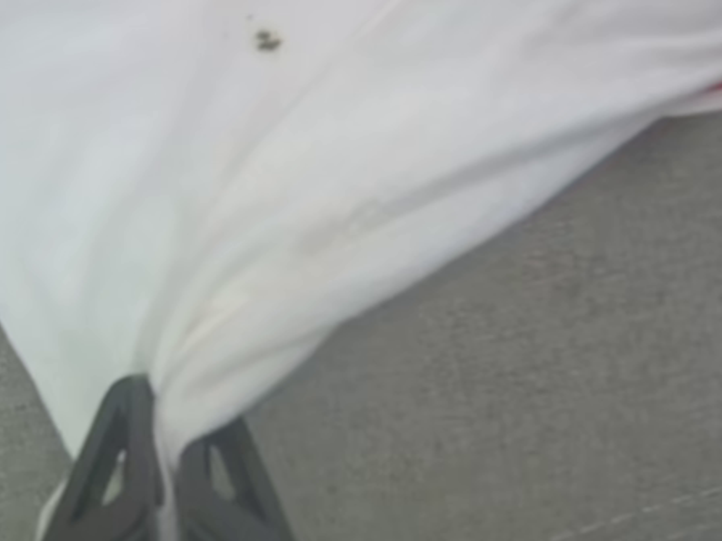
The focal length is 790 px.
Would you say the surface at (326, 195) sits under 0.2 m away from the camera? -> Yes.
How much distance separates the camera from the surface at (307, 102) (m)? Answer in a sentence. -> The surface at (307, 102) appears at a camera distance of 0.14 m.
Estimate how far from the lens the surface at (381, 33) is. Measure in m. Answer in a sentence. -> The surface at (381, 33) lies at roughly 0.14 m from the camera.
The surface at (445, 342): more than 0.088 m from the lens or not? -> Yes.
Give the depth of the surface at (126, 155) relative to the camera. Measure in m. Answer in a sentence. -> The depth of the surface at (126, 155) is 0.13 m.
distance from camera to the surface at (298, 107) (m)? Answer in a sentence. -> The estimated depth of the surface at (298, 107) from the camera is 0.14 m.
